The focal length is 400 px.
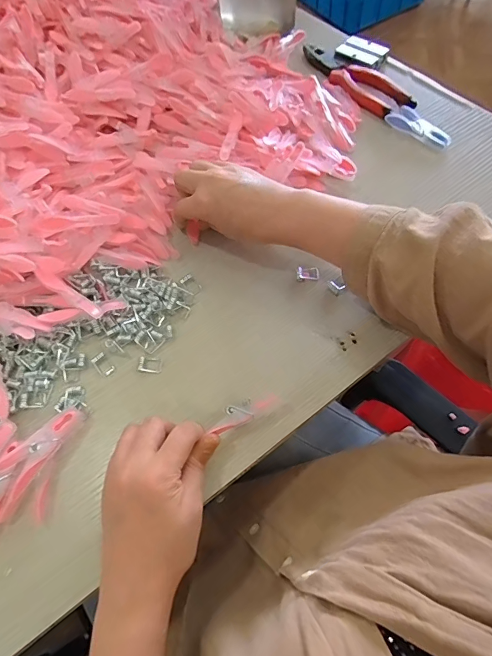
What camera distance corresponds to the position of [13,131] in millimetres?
436

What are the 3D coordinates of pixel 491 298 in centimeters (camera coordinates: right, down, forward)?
(16.9, -2.0, 27.6)

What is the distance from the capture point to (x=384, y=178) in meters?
0.51

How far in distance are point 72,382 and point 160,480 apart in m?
0.16

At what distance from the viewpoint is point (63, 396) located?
14.26 inches

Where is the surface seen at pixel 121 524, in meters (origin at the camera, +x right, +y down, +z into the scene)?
(-0.084, 0.133, 0.270)

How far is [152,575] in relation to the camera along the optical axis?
26.6cm

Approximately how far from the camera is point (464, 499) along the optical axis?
0.703ft

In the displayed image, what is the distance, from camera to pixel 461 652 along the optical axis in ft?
0.53

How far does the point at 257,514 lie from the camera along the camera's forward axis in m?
0.39

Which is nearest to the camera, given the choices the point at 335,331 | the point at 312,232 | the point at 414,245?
the point at 414,245

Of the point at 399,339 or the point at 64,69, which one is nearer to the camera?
the point at 399,339

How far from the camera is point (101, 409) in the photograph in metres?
0.36

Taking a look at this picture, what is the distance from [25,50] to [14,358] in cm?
39.9

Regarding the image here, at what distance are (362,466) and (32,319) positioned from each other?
0.33 metres

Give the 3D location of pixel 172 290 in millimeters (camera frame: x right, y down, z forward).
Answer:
(-74, -38, 403)

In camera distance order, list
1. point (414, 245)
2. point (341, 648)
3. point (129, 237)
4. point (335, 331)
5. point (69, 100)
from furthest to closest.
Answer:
point (69, 100), point (129, 237), point (335, 331), point (414, 245), point (341, 648)

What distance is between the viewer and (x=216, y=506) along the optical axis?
0.44 m

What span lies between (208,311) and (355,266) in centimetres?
14.7

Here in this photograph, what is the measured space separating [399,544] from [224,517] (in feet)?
0.81

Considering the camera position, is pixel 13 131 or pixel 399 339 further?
pixel 13 131

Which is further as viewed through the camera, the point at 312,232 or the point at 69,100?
the point at 69,100

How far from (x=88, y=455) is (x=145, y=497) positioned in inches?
3.93
